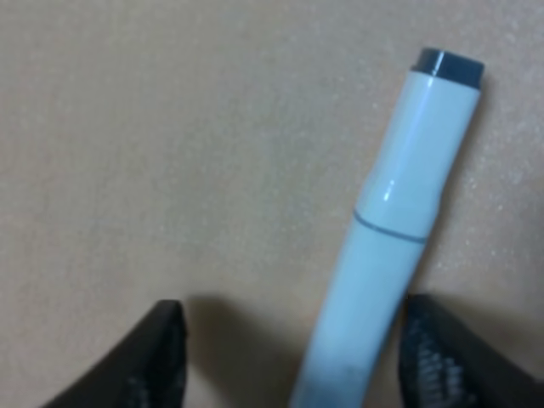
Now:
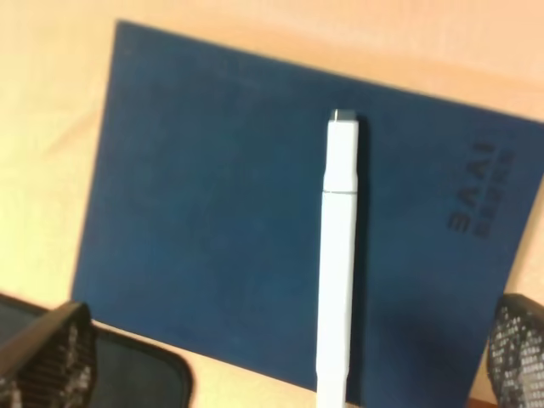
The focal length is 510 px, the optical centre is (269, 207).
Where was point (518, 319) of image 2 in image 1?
on the gripper
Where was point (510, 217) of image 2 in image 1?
out of view
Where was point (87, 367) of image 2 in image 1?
on the gripper
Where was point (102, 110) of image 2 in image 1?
out of view
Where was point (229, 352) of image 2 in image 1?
out of view
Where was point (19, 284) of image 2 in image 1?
out of view
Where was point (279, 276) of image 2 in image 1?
out of view
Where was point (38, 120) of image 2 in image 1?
out of view
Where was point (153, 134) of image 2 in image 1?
out of view
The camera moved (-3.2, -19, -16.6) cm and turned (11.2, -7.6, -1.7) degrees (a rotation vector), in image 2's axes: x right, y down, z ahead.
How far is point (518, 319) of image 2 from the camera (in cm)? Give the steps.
Match in image 1: it moves with the camera, so can't triangulate
Depth ≈ 10.6 cm
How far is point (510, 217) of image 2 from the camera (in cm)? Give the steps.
Match in image 1: out of view, so can't triangulate
Depth ≈ 23.4 cm
